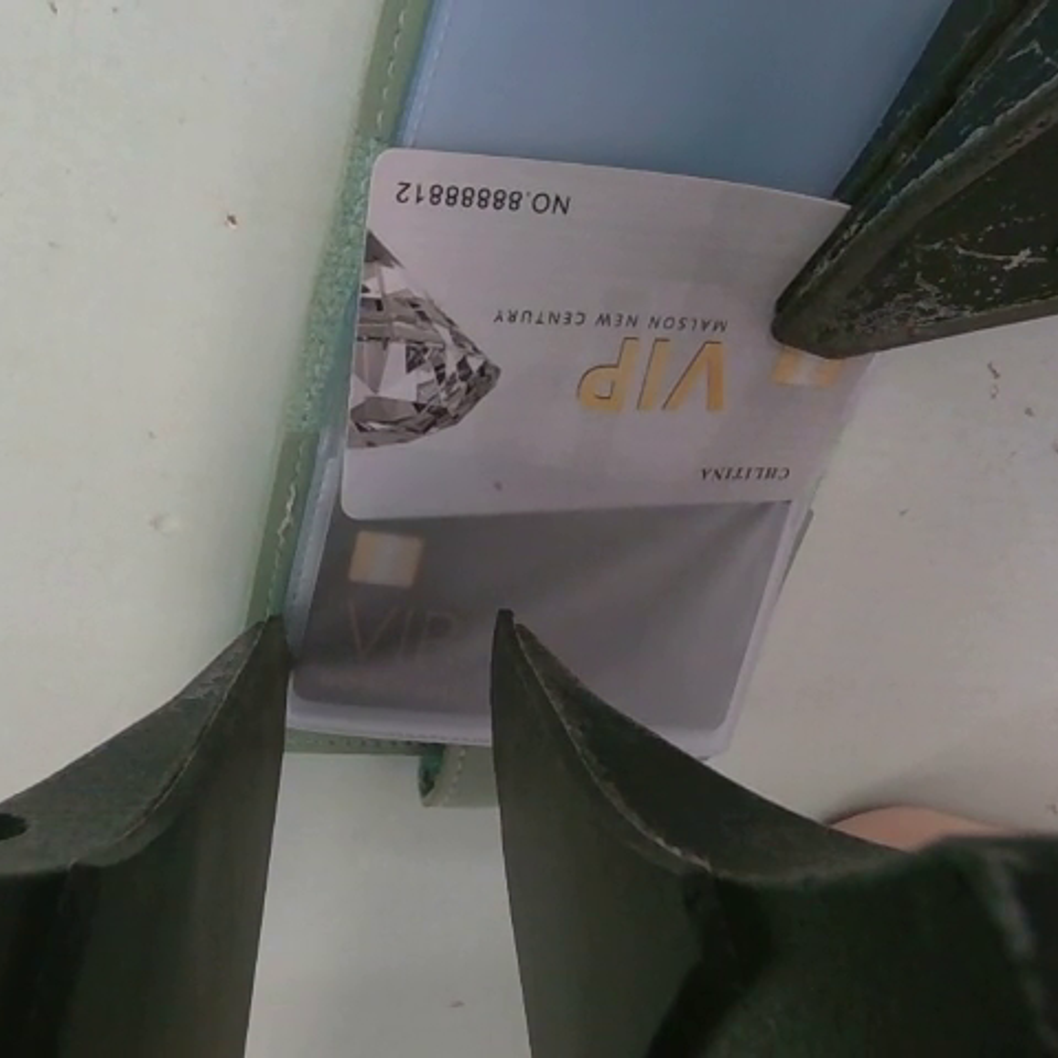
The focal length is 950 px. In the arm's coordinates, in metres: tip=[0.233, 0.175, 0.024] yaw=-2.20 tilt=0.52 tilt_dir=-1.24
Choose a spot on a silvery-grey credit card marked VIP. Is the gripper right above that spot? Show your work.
Silvery-grey credit card marked VIP: at (578, 439)
Going straight down, the gripper lands at: (375, 618)
Offset right in the picture ≈ 0.034 m
Offset up in the picture ≈ 0.026 m
Picture right, in the arm's axes = (cos(yaw), sin(yaw)) = (cos(-2.20), sin(-2.20)) = (-0.589, -0.808)
Picture up, in the arm's axes = (-sin(yaw), cos(yaw)) = (0.808, -0.589)
Move = offset right × picture right + offset up × picture up = 0.034 × (-0.589, -0.808) + 0.026 × (0.808, -0.589) = (0.001, -0.043) m
New position = tip + move = (0.233, 0.175) + (0.001, -0.043) = (0.234, 0.132) m
Distance to move = √(0.001² + (-0.043)²) = 0.043 m
Lined up (within 0.02 m)? 0.043 ≥ 0.02, so no
